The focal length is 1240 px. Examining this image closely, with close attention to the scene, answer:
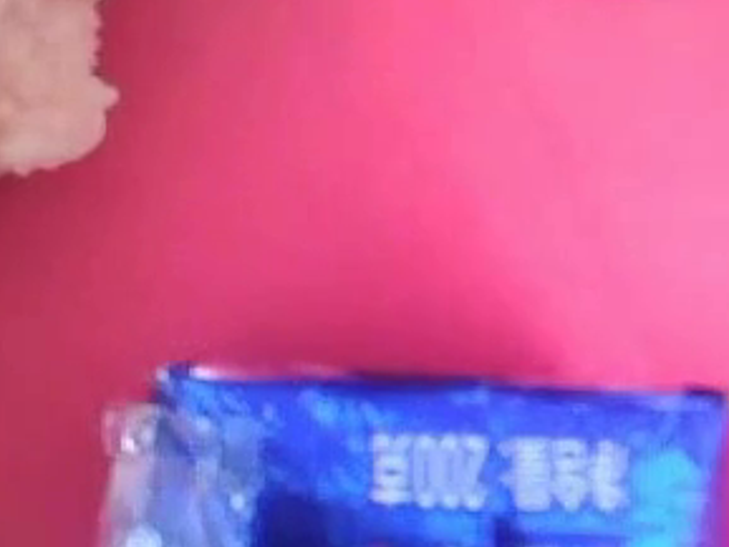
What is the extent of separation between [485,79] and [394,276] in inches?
0.93

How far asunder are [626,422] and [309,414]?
0.074ft

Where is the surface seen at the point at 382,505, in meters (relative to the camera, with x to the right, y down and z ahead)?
(0.001, 0.016, 0.085)

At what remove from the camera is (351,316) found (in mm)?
134

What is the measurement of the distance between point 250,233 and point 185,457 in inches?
1.99

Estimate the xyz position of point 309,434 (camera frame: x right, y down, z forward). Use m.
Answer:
(-0.004, 0.011, 0.086)

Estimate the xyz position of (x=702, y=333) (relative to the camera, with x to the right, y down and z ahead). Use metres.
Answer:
(0.037, 0.007, 0.135)

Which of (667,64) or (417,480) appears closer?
(417,480)

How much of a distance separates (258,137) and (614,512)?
0.064 metres

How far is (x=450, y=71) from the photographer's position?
136 mm

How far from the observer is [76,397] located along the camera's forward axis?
0.132m

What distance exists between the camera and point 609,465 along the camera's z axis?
0.285 ft

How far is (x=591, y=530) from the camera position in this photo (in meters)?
0.086

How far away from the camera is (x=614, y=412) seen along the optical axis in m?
0.088

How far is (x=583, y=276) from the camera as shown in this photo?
5.33 inches

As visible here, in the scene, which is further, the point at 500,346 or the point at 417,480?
the point at 500,346

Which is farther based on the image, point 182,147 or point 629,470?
point 182,147

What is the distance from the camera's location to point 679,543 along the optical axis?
88mm

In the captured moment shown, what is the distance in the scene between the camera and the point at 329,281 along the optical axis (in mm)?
134

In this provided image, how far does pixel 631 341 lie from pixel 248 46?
53 millimetres
